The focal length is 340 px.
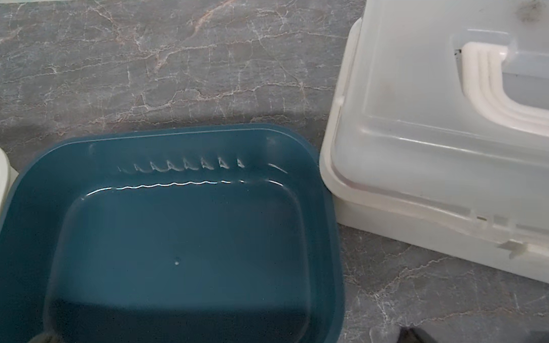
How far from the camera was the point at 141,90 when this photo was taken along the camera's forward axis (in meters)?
0.366

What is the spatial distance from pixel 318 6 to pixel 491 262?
300mm

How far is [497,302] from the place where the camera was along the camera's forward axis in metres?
0.272

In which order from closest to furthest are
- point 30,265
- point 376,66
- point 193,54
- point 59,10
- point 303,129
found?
1. point 376,66
2. point 30,265
3. point 303,129
4. point 193,54
5. point 59,10

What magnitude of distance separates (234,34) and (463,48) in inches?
10.06

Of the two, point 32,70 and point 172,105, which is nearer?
point 172,105

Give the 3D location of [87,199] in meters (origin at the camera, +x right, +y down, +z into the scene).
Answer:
(-0.178, 0.025, 0.302)

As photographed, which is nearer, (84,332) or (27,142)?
(84,332)

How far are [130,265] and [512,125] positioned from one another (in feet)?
0.904

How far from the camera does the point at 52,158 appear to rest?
0.262 meters

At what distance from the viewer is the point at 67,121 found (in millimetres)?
351

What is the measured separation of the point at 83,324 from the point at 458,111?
29.5cm

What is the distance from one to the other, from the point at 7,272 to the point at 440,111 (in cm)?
30.3

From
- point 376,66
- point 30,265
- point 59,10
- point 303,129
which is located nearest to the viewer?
point 376,66

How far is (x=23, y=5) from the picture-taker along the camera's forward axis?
0.442m

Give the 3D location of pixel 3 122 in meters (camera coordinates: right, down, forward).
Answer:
(-0.315, -0.053, 0.353)

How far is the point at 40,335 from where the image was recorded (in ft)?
0.276

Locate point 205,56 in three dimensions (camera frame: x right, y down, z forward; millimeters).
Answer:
(-83, -124, 385)

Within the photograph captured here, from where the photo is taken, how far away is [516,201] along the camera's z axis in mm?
202

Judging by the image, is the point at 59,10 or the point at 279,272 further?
the point at 59,10

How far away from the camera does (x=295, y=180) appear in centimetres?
29.3

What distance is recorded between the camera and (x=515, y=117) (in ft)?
0.622

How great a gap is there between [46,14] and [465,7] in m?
0.492
